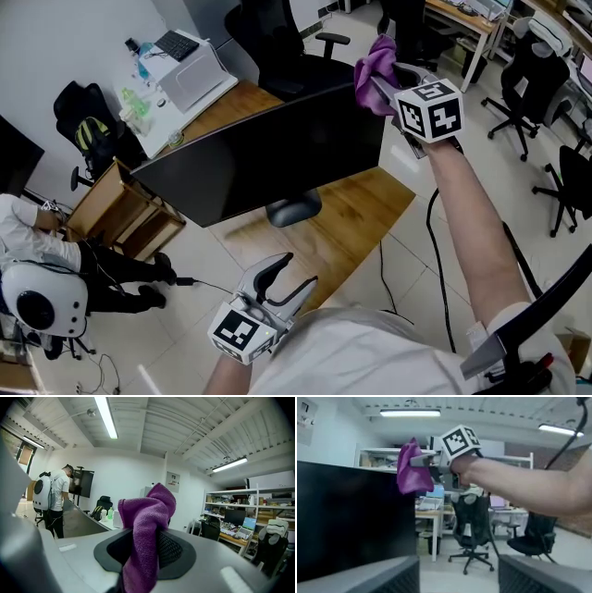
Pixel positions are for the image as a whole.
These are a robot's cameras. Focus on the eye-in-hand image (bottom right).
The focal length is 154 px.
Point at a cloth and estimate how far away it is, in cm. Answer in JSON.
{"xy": [414, 472], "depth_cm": 41.8}
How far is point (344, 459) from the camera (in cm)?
250.9
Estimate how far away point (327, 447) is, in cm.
192.9
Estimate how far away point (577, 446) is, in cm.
340.9
